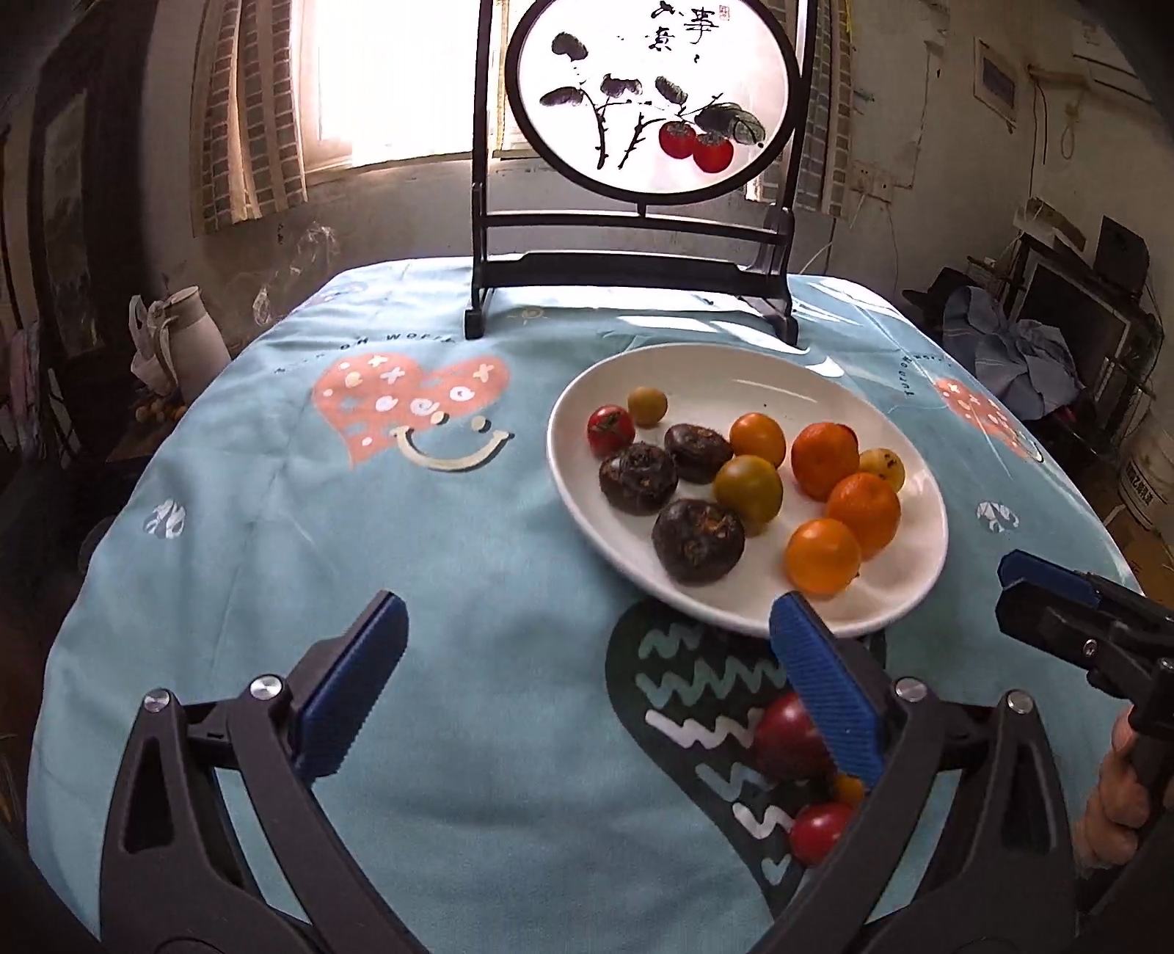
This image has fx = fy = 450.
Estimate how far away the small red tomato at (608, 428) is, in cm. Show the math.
Real size: about 2.8 cm
Edges: (587, 439), (630, 418)
Size in the image = sqrt((630 - 587)^2 + (439 - 418)^2) = 48 px
Distance = focal length * real size / size in the image = 450 * 2.8 / 48 = 26.2 cm
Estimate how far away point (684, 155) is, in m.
0.38
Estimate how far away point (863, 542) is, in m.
0.21
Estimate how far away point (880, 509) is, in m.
0.21
